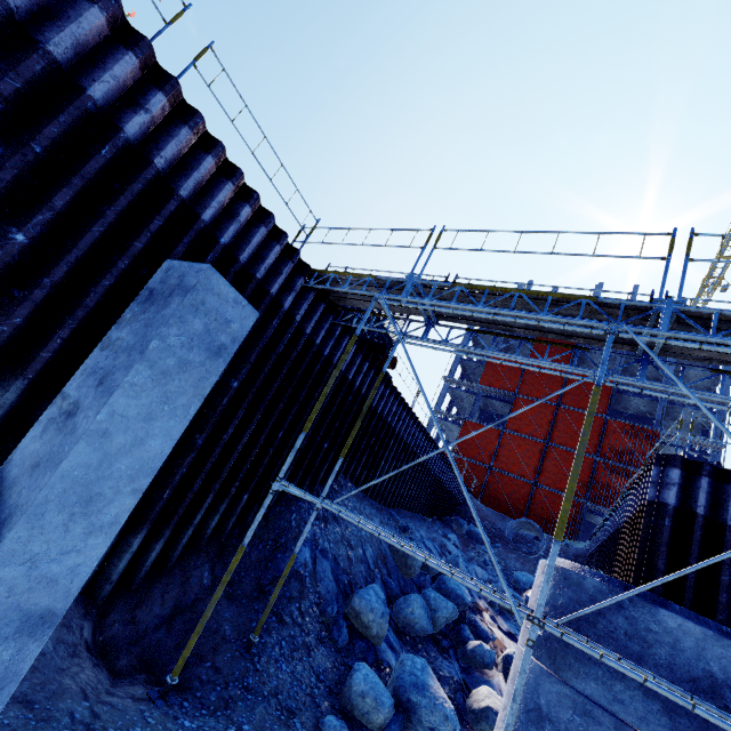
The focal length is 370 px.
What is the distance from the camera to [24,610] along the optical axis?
2199 millimetres

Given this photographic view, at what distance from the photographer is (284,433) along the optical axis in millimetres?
9391

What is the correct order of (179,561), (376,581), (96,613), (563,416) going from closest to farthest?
(96,613) → (179,561) → (376,581) → (563,416)

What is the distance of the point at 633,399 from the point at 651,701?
3807cm

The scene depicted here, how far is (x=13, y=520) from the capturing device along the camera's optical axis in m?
2.10

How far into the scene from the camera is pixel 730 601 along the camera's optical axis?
7.31 meters

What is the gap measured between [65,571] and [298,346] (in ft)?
22.4

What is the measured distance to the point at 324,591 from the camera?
28.1 ft

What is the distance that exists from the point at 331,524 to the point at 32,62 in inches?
413

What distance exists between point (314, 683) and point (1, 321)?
7454 mm

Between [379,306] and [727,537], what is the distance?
8.94 m

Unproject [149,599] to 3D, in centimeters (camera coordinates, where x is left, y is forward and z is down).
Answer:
(397, 670, 428)

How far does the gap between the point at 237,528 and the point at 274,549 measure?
1041mm

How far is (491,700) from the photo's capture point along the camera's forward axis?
8242mm

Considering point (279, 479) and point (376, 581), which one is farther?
point (376, 581)

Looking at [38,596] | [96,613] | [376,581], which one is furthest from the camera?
[376,581]

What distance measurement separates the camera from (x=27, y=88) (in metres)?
4.31

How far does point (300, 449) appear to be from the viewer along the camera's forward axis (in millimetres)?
9836

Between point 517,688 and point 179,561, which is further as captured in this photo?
point 179,561

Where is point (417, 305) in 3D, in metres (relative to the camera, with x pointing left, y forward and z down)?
(-0.96, 6.73, -1.10)

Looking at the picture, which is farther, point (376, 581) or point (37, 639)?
point (376, 581)

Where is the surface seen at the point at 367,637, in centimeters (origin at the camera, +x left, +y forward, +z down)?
(-4, 830, 618)

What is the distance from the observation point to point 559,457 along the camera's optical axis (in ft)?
108
